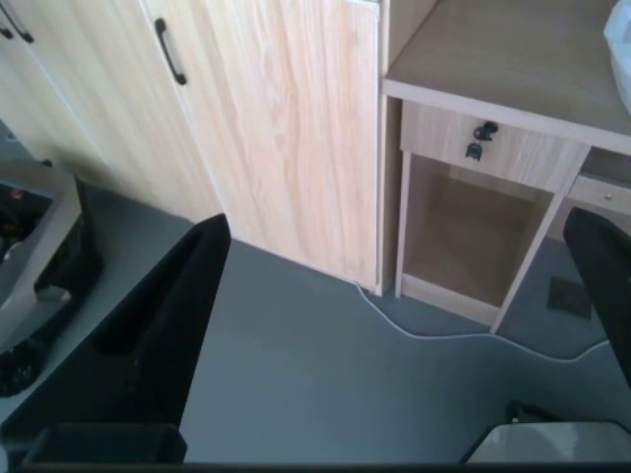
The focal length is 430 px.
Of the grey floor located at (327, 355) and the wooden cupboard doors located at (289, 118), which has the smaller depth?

wooden cupboard doors

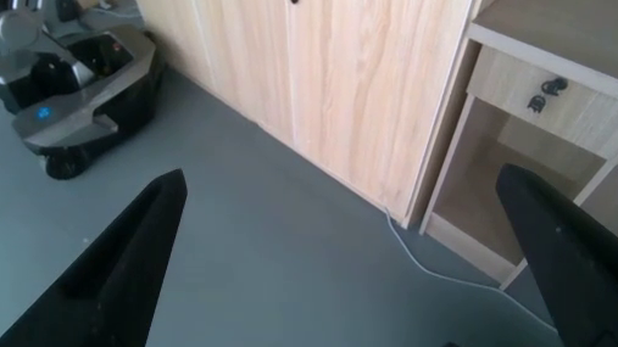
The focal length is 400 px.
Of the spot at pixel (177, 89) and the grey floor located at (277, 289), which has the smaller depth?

grey floor located at (277, 289)

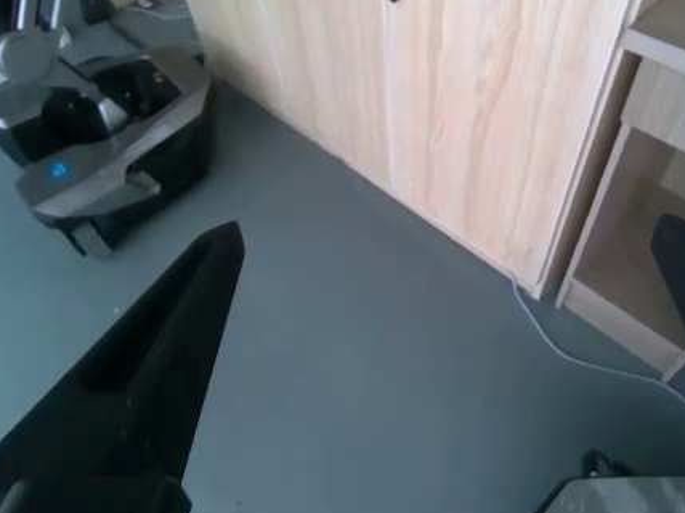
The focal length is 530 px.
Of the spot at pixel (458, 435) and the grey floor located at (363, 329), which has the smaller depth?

spot at pixel (458, 435)

